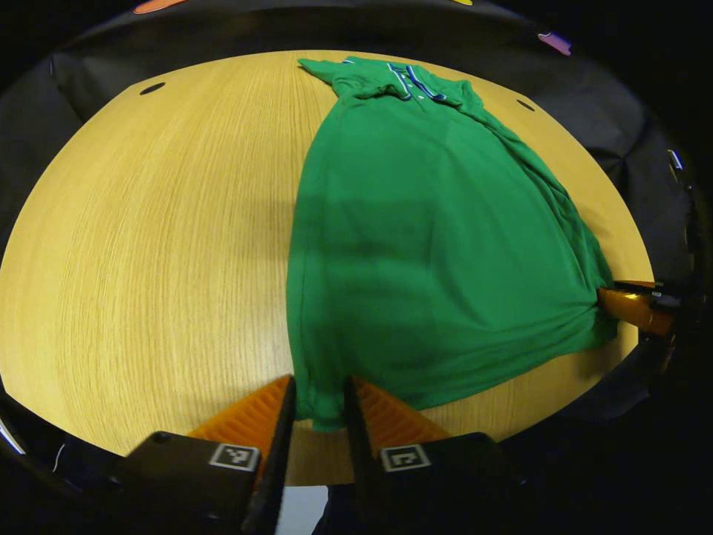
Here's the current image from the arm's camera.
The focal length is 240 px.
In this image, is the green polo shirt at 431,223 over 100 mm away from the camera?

yep

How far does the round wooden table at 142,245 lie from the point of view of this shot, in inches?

4.7 in

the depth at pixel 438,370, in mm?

136 mm

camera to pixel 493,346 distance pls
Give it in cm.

14.7 cm

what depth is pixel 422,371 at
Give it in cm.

13.5 cm

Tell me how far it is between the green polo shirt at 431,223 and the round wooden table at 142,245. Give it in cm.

21.7 cm

